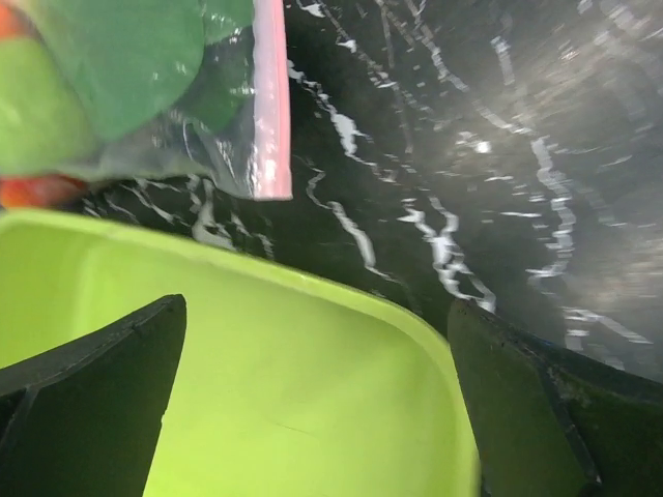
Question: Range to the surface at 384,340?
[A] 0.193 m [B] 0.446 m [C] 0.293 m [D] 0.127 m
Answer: [C]

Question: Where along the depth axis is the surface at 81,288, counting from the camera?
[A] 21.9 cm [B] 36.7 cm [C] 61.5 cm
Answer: [B]

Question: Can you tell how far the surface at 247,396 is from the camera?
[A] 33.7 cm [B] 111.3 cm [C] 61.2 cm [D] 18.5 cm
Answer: [A]

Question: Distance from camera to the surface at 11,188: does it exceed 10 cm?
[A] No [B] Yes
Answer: [B]

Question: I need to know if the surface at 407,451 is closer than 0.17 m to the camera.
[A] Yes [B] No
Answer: [B]

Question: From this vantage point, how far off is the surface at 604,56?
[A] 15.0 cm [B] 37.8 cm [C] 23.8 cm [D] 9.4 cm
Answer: [C]

